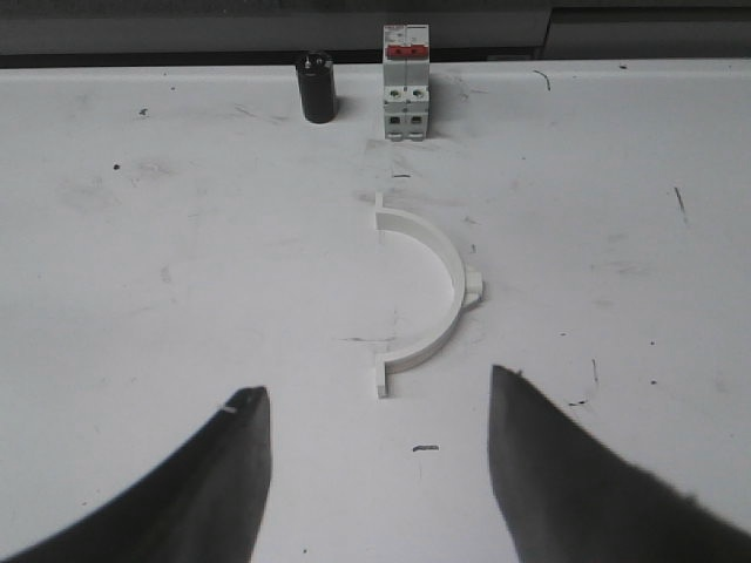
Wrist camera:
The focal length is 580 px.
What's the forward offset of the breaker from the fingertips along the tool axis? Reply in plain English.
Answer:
Something like 37.7cm.
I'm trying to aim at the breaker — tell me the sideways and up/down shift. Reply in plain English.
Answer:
Translate 2.0cm to the right and 7.7cm up.
